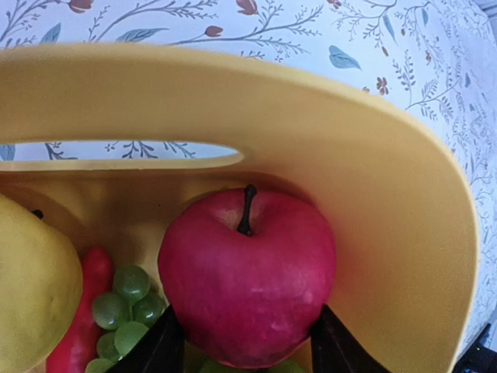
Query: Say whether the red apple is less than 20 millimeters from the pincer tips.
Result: No.
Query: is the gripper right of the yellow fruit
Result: Yes.
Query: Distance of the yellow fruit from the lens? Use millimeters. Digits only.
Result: 67
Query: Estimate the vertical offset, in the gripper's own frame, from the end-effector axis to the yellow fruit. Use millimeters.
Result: up: 33
